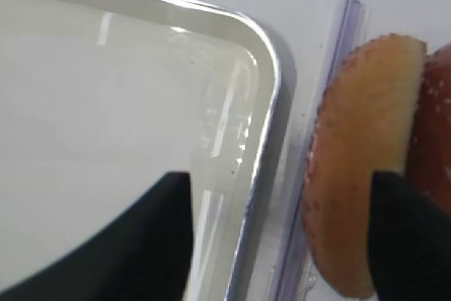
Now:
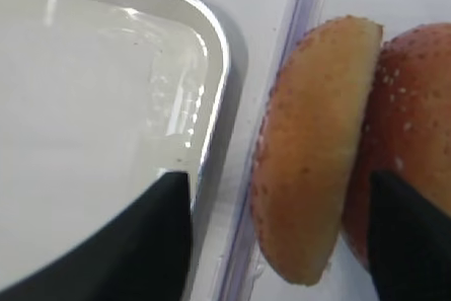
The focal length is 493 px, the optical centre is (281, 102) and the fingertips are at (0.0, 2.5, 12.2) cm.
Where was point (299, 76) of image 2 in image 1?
[345, 95]
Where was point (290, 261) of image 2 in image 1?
[343, 276]
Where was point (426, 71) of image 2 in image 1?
out of view
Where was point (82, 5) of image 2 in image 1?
[136, 26]
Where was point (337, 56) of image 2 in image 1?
[382, 75]
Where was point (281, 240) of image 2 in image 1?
[333, 254]
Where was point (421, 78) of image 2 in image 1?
out of view
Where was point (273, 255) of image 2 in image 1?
[326, 269]
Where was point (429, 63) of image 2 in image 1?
out of view
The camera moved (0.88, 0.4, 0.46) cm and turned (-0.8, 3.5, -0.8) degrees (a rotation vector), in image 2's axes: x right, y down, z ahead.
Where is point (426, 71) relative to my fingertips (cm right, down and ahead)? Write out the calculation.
Match in image 1: out of view, so can't triangulate
Depth by eye ≈ 15.4 cm
Right of the camera = (x − centre x) × depth ÷ focal length = (426 − 281) × 15.4 ÷ 493 = 4.5 cm
Down from the camera = (y − centre y) × depth ÷ focal length = (71 − 102) × 15.4 ÷ 493 = -1.0 cm
Offset = (right, down, depth) − fingertips = (4.5, -1.0, 15.4) − (0.0, 2.5, 12.2) = (4.5, -3.5, 3.2) cm
Between the fingers? no
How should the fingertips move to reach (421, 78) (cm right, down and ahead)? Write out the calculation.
Match in image 1: out of view, so can't triangulate
Depth by eye ≈ 15.3 cm
Right of the camera = (x − centre x) × depth ÷ focal length = (421 − 281) × 15.3 ÷ 493 = 4.3 cm
Down from the camera = (y − centre y) × depth ÷ focal length = (78 − 102) × 15.3 ÷ 493 = -0.7 cm
Offset = (right, down, depth) − fingertips = (4.3, -0.7, 15.3) − (0.0, 2.5, 12.2) = (4.3, -3.2, 3.1) cm
Between the fingers? no
